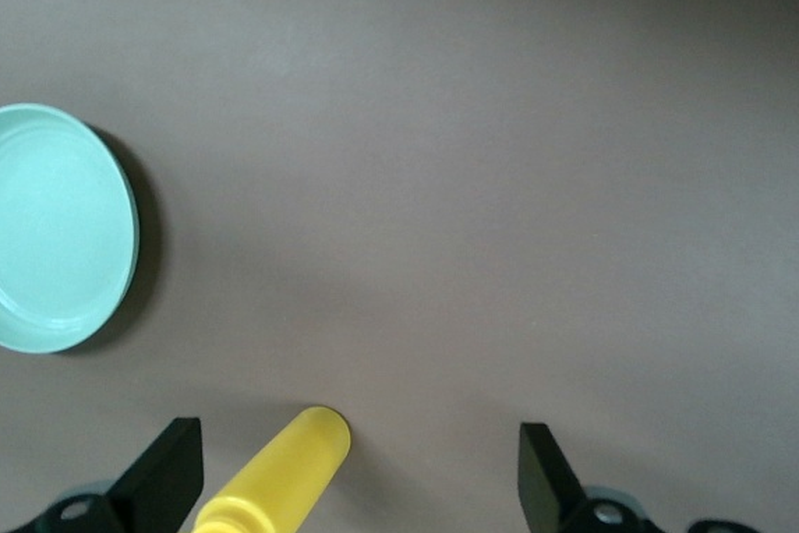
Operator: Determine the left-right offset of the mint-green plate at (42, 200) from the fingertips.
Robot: 28.6 cm to the left, roughly.
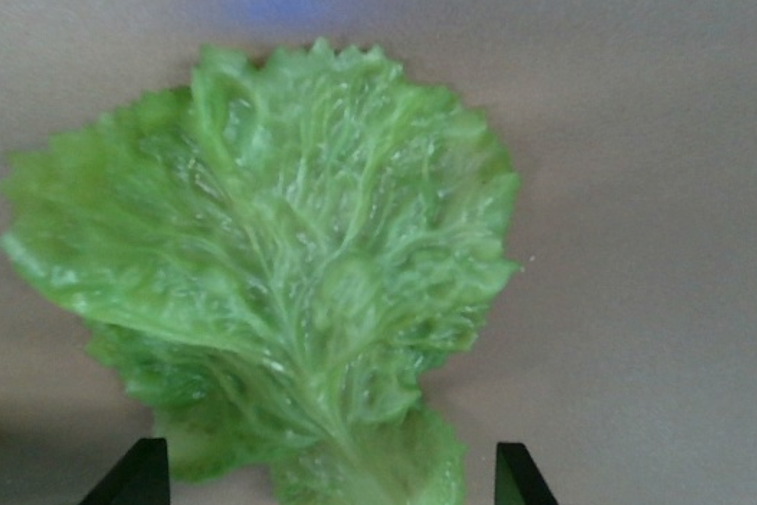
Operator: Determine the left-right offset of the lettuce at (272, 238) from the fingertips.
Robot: 1.3 cm to the left, roughly.
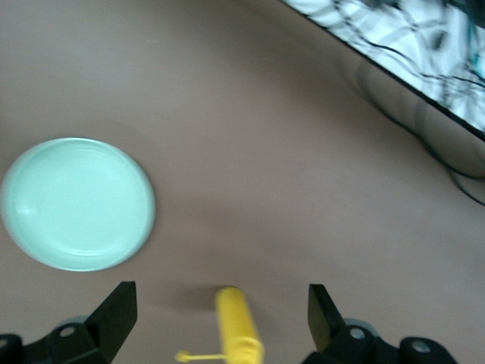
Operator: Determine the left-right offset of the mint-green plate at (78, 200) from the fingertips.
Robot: 23.8 cm to the left, roughly.
